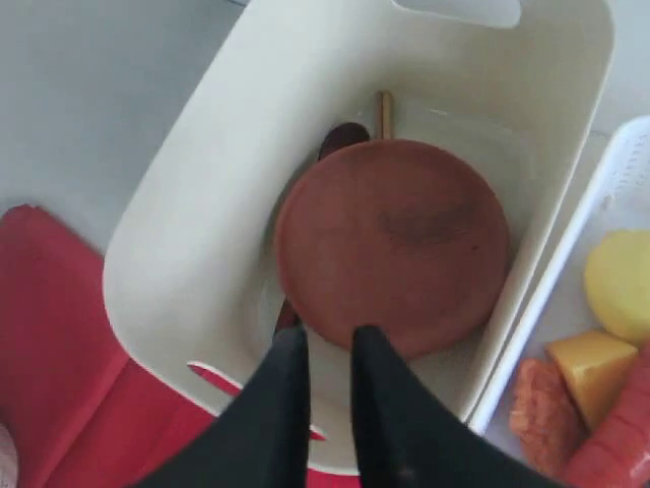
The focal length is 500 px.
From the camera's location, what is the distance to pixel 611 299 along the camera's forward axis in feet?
0.862

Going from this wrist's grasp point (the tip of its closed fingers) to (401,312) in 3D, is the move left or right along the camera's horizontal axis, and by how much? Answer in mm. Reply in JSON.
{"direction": "right", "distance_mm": 47}

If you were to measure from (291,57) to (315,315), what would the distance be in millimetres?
164

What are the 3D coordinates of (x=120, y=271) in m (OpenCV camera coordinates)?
(-0.095, 0.023, 0.237)

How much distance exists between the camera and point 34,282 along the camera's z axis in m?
0.422

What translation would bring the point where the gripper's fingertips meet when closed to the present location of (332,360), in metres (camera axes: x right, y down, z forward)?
(0.005, 0.057, 0.213)

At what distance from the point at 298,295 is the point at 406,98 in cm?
17.0

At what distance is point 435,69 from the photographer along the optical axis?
1.117 ft

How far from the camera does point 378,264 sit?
0.323 metres

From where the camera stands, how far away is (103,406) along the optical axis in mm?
367

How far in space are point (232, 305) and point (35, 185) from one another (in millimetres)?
261

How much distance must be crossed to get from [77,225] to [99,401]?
15.4cm

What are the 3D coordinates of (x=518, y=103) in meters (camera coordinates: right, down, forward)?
(0.125, -0.077, 0.323)

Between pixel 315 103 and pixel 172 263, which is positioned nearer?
pixel 172 263

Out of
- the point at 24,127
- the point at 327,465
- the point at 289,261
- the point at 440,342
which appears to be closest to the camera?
the point at 327,465

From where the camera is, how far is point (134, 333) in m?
0.237

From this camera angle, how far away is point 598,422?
0.256m

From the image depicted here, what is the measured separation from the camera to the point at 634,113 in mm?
325

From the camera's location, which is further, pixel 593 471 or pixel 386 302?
pixel 386 302

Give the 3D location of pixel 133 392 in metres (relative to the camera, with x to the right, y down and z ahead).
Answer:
(-0.136, 0.122, 0.363)

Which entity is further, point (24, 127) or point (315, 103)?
point (24, 127)

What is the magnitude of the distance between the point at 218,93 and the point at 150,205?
7.3 centimetres

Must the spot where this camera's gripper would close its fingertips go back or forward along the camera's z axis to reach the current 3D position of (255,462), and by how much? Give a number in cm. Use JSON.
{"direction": "back", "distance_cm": 5.4}

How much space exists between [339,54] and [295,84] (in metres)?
0.038

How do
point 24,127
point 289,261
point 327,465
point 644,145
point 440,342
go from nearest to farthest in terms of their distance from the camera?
1. point 327,465
2. point 644,145
3. point 440,342
4. point 289,261
5. point 24,127

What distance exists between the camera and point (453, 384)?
1.008 feet

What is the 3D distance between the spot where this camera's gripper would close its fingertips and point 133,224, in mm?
158
